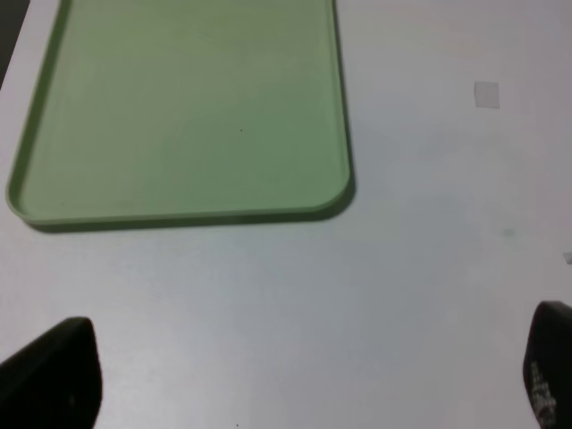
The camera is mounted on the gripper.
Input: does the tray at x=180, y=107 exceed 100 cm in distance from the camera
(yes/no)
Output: no
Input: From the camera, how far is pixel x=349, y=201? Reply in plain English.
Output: The estimated depth of pixel x=349, y=201 from the camera is 42.4 cm.
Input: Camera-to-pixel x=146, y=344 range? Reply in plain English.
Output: The camera is separated from pixel x=146, y=344 by 36.6 cm.
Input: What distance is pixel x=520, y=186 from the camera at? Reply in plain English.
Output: The range from the camera to pixel x=520, y=186 is 42.1 cm.
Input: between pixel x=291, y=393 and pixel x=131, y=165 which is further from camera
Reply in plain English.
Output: Given pixel x=291, y=393 and pixel x=131, y=165, the farther one from the lens is pixel x=131, y=165.
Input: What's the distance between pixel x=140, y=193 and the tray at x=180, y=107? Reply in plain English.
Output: distance from pixel x=140, y=193 to the tray at x=180, y=107 is roughly 9.1 cm
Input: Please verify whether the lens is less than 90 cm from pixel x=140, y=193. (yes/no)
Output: yes
